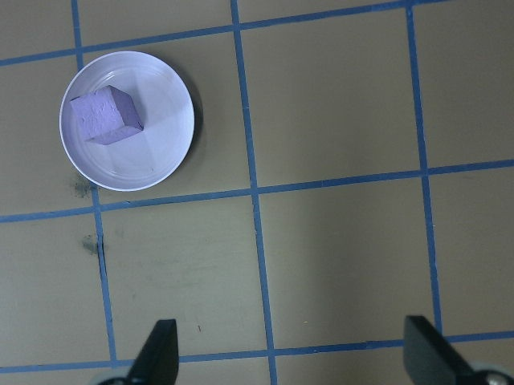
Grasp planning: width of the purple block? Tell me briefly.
The purple block: about 0.081 metres.

